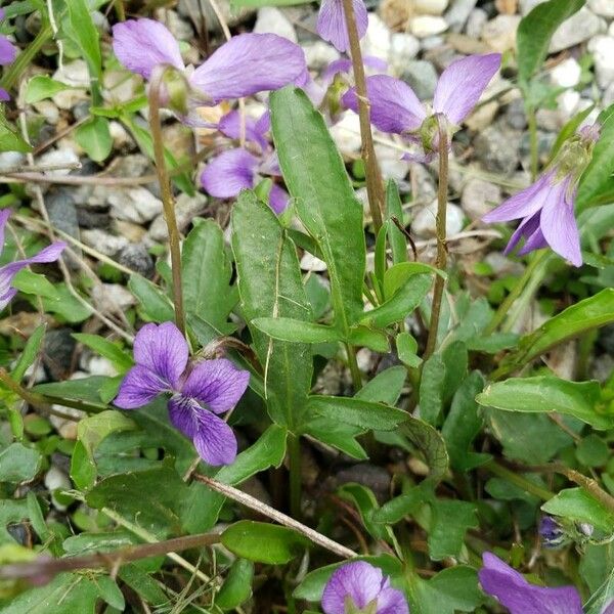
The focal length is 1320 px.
Operator: Check the length of the purple flower at 219,68.
Robot: about 0.023 meters
Operator: The green leaf at 321,198 width?
Robot: about 0.007 meters
Operator: Jaw opening for the flower with dark veins at 185,389?
Robot: about 0.020 meters
Operator: How far is the green leaf at 321,198 from me, looking through this camera?
Robot: about 0.176 meters
